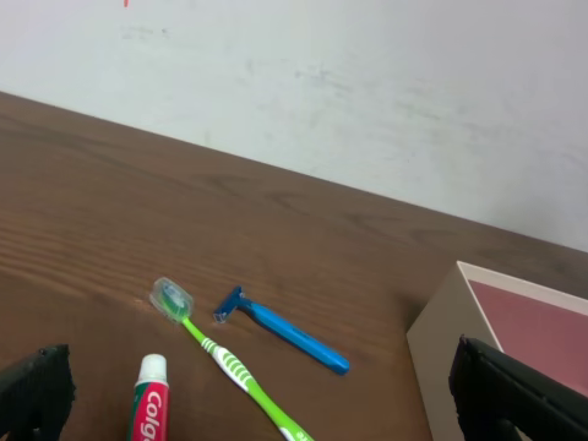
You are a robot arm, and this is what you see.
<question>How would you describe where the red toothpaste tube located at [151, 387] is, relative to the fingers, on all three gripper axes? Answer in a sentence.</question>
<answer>That's 0.062 metres to the left, 0.123 metres down and 0.100 metres forward.</answer>
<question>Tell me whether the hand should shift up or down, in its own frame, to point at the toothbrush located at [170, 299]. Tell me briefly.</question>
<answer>It's down.</answer>
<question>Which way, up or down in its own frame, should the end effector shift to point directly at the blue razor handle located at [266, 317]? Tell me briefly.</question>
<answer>You'd move down.</answer>
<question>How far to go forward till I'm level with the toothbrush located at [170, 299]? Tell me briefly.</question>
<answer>The toothbrush located at [170, 299] is 0.185 metres ahead.</answer>
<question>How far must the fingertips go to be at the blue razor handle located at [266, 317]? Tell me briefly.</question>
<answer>Close to 0.236 metres.</answer>
